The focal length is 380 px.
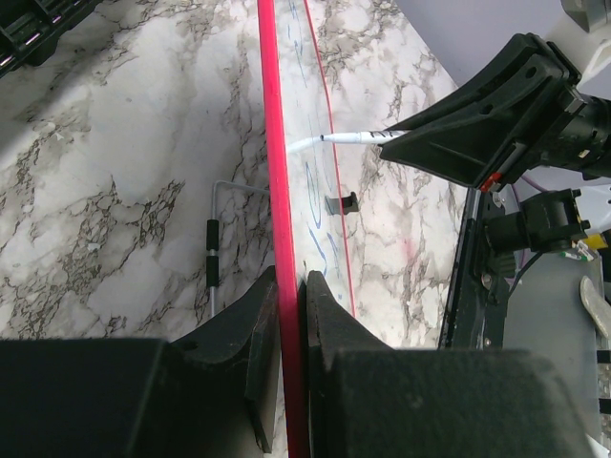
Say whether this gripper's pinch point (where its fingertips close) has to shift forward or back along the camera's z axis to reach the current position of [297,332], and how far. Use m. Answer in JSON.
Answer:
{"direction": "back", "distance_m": 0.036}

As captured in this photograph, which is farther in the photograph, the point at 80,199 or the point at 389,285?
the point at 389,285

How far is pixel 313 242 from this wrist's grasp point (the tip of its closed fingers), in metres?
0.024

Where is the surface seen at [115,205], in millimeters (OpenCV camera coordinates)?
(-149, -22, 287)

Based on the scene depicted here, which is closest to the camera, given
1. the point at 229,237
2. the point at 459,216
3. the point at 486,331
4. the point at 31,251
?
the point at 31,251

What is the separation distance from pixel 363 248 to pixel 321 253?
270 mm

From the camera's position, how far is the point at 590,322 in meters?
0.867

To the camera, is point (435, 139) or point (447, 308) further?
point (447, 308)

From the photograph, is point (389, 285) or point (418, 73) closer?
point (389, 285)

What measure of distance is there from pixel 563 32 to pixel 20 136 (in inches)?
14.90

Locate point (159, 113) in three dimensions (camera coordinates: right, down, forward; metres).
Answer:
(-0.131, -0.107, 0.329)

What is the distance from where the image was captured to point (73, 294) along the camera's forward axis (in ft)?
0.839

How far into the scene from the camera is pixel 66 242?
261 millimetres

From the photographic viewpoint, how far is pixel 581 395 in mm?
735

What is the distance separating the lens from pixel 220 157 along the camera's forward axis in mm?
356

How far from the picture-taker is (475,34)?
682mm

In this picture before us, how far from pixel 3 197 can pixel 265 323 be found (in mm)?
248

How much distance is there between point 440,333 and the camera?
0.503m

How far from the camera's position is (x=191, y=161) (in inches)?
13.24

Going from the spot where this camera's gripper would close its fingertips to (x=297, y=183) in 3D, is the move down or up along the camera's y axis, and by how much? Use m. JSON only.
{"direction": "up", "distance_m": 0.038}

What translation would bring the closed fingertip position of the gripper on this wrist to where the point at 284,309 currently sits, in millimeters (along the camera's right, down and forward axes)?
(-1, 5, -33)

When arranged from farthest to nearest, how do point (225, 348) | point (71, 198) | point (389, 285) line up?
point (389, 285) > point (71, 198) > point (225, 348)

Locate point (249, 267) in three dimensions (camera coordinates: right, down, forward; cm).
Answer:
(-5.4, 3.2, 34.7)

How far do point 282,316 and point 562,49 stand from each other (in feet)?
0.885

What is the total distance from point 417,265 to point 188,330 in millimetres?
325

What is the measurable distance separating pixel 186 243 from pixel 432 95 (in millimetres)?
537

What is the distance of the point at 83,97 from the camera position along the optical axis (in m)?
0.292
